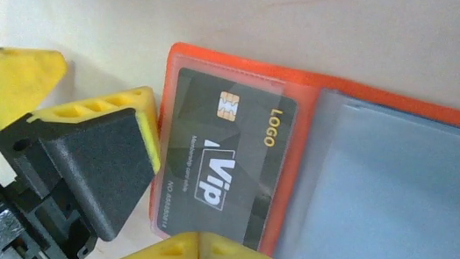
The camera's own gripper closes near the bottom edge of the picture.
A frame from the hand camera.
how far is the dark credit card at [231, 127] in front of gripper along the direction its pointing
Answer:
7.3 centimeters
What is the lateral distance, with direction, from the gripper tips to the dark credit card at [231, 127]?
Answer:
1.5 centimeters to the right
